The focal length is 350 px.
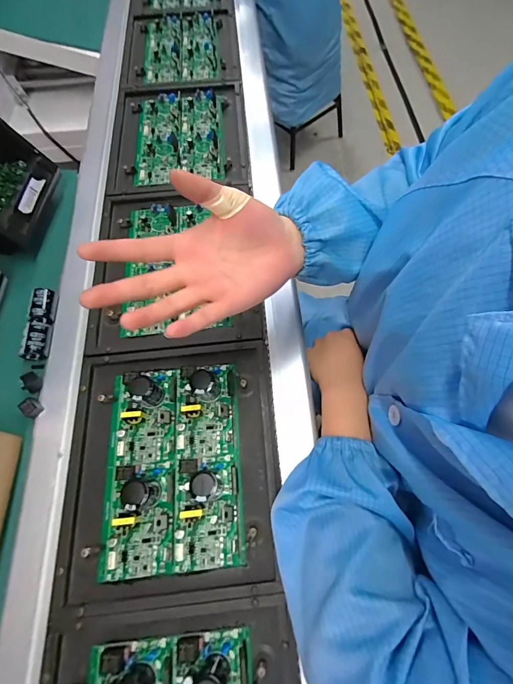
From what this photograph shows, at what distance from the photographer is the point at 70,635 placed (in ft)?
1.183

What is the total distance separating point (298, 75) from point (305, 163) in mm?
384

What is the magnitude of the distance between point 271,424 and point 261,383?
0.166 feet

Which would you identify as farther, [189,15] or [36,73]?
[36,73]

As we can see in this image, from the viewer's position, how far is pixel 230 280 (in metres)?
0.296

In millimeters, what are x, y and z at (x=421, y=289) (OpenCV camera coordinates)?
(128, -42, 257)

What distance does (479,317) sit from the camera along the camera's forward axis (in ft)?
0.583

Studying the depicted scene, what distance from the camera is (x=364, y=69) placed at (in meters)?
1.839

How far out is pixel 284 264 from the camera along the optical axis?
311mm

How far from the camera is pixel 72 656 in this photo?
0.357 m

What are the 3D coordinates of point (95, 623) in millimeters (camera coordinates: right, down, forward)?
(-155, 273, 361)

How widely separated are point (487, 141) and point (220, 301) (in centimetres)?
21.9

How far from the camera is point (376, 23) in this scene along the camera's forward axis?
6.506 ft

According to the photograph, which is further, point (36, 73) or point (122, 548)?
point (36, 73)

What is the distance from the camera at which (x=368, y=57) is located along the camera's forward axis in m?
1.914

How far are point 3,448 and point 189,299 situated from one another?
0.284 m

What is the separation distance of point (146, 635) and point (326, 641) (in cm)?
19.0

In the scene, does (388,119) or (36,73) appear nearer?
(36,73)

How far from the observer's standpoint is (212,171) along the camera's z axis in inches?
23.01

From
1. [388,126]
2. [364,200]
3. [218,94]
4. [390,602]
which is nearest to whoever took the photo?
[390,602]

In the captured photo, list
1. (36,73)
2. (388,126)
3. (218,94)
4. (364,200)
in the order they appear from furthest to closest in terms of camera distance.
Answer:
1. (388,126)
2. (36,73)
3. (218,94)
4. (364,200)

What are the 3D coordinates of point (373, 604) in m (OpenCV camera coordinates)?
(0.092, 0.203, 0.272)

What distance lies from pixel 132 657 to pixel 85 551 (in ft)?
0.347
